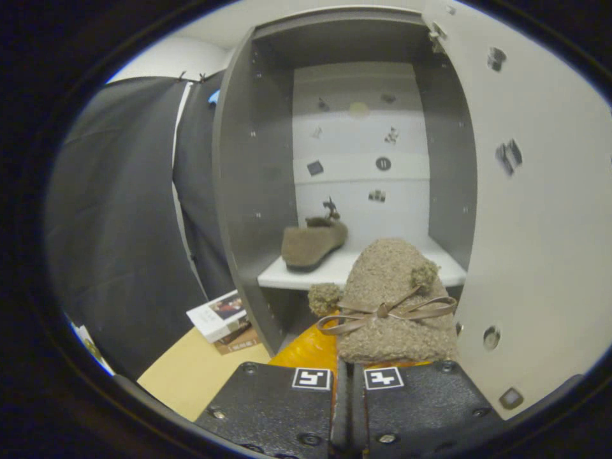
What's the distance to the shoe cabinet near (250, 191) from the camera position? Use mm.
337
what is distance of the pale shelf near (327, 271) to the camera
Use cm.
34.1
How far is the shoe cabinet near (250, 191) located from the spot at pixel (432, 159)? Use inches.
15.7
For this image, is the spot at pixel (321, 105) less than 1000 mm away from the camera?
Yes
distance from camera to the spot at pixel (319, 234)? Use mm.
340
